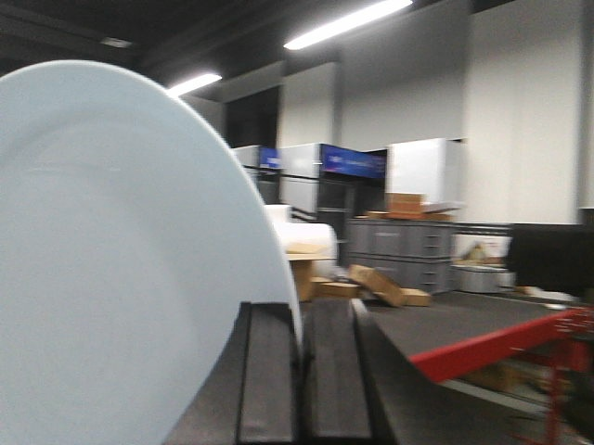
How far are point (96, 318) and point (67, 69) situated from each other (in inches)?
3.37

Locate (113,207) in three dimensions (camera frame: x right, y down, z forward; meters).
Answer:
(-0.063, 0.000, 0.158)

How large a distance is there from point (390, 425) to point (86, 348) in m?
0.13

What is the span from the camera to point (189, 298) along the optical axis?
0.474 ft

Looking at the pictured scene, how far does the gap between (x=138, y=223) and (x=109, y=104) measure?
4.1cm

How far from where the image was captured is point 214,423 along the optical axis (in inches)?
2.90

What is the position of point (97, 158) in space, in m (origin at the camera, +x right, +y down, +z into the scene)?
(-0.069, -0.017, 0.160)

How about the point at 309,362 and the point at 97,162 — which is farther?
the point at 97,162

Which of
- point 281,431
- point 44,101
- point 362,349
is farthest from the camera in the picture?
point 44,101

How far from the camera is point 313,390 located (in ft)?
0.28

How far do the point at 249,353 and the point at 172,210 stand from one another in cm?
6.9

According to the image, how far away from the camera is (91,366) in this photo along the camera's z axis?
0.16 m

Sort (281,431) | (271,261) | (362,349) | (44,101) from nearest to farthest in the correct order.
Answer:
(281,431) < (362,349) < (271,261) < (44,101)

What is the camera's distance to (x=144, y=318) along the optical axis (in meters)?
0.15

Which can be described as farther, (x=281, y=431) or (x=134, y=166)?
(x=134, y=166)

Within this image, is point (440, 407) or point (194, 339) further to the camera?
point (194, 339)

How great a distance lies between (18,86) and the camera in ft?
0.53

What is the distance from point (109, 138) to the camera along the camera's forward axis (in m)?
0.16

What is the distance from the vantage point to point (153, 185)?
0.497ft

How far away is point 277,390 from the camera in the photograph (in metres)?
0.08

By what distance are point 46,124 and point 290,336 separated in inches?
4.96

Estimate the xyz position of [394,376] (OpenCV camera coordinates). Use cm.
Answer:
(1.8, 3.2, 8.6)
